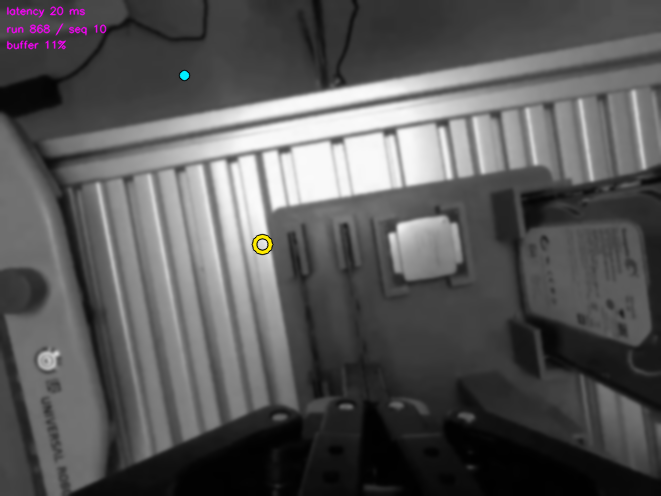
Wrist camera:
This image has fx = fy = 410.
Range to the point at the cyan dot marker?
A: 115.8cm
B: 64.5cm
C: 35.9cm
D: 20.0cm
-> A
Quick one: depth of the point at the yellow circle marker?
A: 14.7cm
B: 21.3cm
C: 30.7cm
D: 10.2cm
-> C
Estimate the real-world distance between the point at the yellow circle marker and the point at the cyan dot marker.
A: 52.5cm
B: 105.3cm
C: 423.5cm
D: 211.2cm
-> B
